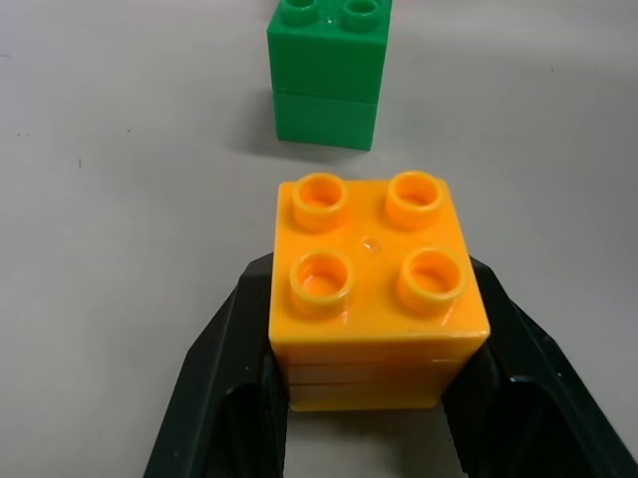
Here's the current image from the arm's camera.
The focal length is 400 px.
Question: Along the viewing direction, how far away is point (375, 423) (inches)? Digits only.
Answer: 3.1

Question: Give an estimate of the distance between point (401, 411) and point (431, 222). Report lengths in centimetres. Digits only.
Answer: 3.9

